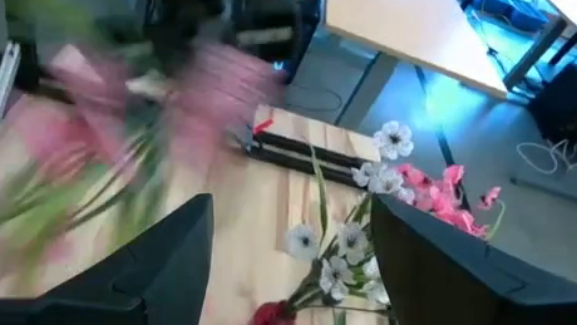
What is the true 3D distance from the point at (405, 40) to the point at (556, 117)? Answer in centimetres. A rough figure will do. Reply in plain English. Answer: 238cm or so.
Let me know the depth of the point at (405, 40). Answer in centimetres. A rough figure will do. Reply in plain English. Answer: Around 153cm.
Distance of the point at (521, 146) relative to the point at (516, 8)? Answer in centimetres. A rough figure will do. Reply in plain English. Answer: The distance is about 201cm.
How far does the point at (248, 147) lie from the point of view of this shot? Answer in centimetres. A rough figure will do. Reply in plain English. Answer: 83cm.
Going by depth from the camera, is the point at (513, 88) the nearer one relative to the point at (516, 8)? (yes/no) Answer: Yes
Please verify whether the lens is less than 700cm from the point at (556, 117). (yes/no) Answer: Yes
